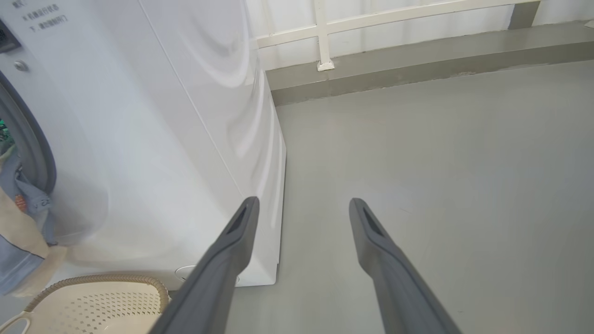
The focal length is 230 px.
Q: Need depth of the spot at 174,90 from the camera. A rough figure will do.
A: Estimated at 18 cm.
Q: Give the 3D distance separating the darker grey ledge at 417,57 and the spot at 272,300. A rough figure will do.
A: The distance is about 87 cm.
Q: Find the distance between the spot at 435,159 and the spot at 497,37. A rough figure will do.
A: Approximately 66 cm.
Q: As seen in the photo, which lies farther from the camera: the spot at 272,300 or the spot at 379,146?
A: The spot at 379,146, it's more distant.
